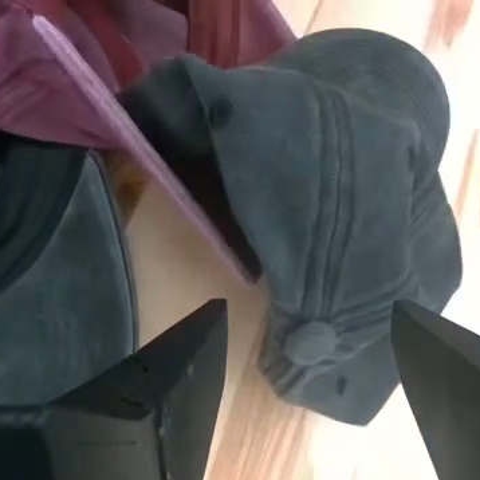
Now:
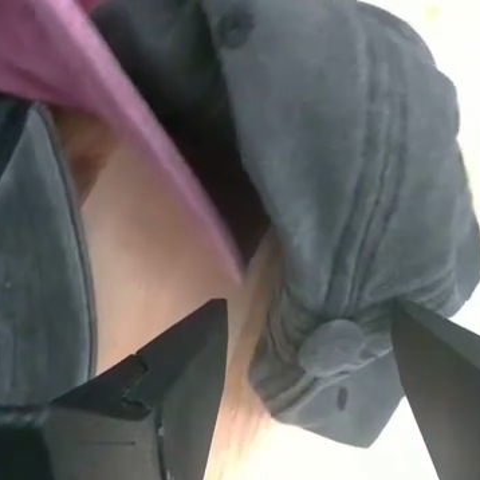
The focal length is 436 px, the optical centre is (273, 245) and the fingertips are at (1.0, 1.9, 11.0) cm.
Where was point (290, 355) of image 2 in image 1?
[279, 349]
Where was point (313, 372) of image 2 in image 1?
[297, 362]
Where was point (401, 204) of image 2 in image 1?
[354, 233]
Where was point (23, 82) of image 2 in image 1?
[81, 136]
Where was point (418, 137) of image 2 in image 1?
[365, 181]
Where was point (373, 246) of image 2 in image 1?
[336, 265]
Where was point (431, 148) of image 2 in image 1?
[376, 187]
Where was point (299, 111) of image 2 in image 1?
[269, 172]
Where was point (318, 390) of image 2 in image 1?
[310, 377]
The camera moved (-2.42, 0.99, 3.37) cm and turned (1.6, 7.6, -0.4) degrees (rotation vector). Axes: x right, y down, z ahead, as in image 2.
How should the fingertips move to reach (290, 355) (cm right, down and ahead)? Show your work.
In image 1: (279, 349)
Lens distortion: small
Without the rotation = (279, 349) rotated by (-1.6, -7.6, 0.4) degrees = (220, 363)
Parallax in x = 220 - 290 = -70 px
Pixels from centre = 220 - 273 = -53 px
Depth = (focal length * move right - pixels from centre * move ahead) / parallax = (436 * (-2.42) - (-53) * 3.37) / (-70) = (-1055.12 - (-178.61)) / (-70) = -876.51 / (-70) = 12.5 cm
Right of the camera = (x - centre x) * depth / focal length = (290 - 273) * 12.5 / 436 = 0.5 cm
Down from the camera = (y - centre y) * depth / focal length = (355 - 245) * 12.5 / 436 = 3.2 cm
Offset = (right, down, depth) - fingertips = (0.5, 3.2, 12.5) - (1.0, 1.9, 11.0) = (-0.5, 1.3, 1.5) cm
Is that point where the fingertips would close? maybe
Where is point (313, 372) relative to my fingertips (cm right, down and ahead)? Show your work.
In image 1: (297, 362)
Lens distortion: small
Without the rotation = (297, 362) rotated by (-1.6, -7.6, 0.4) degrees = (238, 375)
Parallax in x = 238 - 313 = -75 px
Pixels from centre = 238 - 273 = -35 px
Depth = (focal length * move right - pixels from centre * move ahead) / parallax = (436 * (-2.42) - (-35) * 3.37) / (-75) = (-1055.12 - (-117.95)) / (-75) = -937.17 / (-75) = 12.5 cm
Right of the camera = (x - centre x) * depth / focal length = (313 - 273) * 12.5 / 436 = 1.1 cm
Down from the camera = (y - centre y) * depth / focal length = (372 - 245) * 12.5 / 436 = 3.6 cm
Offset = (right, down, depth) - fingertips = (1.1, 3.6, 12.5) - (1.0, 1.9, 11.0) = (0.1, 1.7, 1.5) cm
Is that point where the fingertips would close? no
